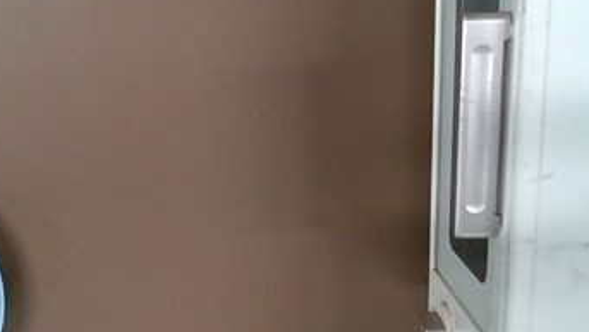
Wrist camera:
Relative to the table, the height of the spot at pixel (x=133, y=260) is 0 mm.
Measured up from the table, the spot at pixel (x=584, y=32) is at 210 mm.
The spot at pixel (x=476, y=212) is 190 mm above the table.
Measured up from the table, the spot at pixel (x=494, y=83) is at 190 mm.
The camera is 573 mm above the table.
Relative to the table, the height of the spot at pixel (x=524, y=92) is 205 mm.
